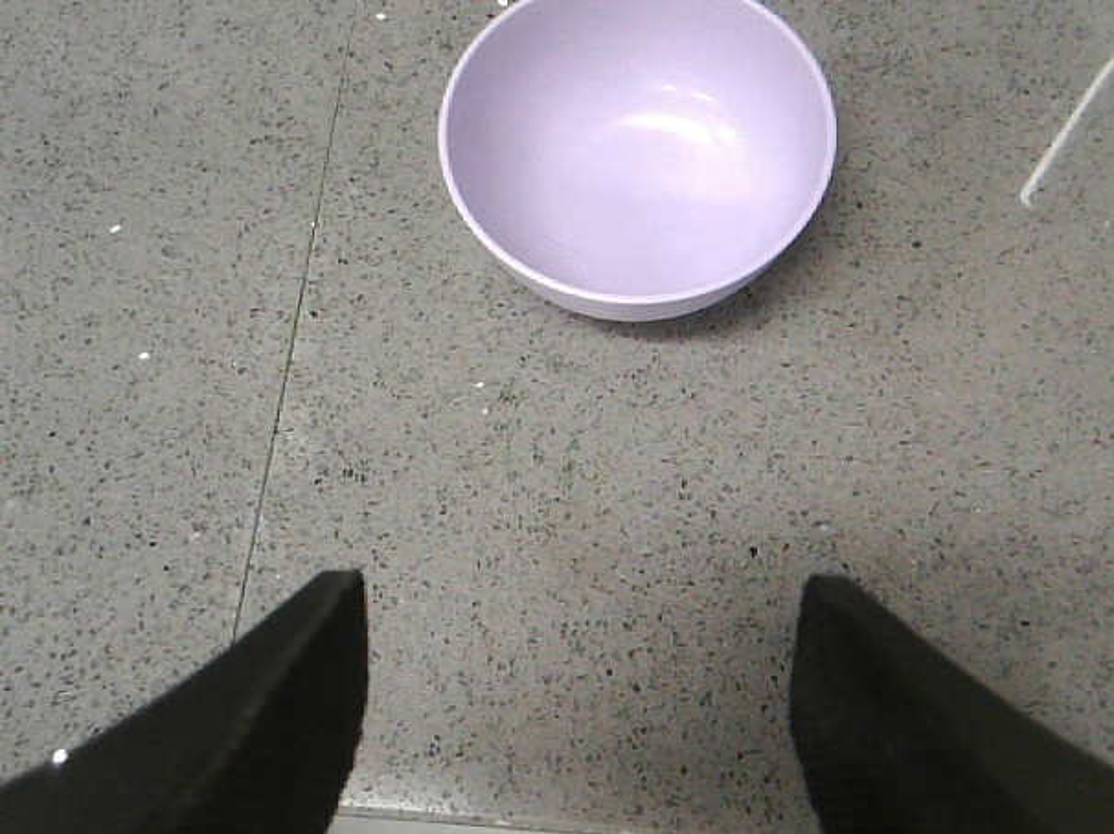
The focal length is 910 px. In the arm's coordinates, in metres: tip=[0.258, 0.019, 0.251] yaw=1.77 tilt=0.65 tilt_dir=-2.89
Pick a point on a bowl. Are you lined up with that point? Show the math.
Bowl: pixel (638, 147)
Where the gripper would land, going straight down: (601, 662)
Error right in the image: about 0.013 m
Error up in the image: about 0.196 m
Image right, in the arm's axes = (cos(yaw), sin(yaw)) = (cos(1.77), sin(1.77)) = (-0.198, 0.980)
Image up, in the arm's axes = (-sin(yaw), cos(yaw)) = (-0.980, -0.198)
Move = error right * image right + error up * image up = 0.013 * (-0.198, 0.980) + 0.196 * (-0.980, -0.198) = (-0.195, -0.026) m
Goal = tip + move = (0.258, 0.019) + (-0.195, -0.026) = (0.063, -0.007) m
Distance to move = sqrt((-0.195)^2 + (-0.026)^2) = 0.197 m
Lined up (within 0.02 m)? 0.197 >= 0.02, so no
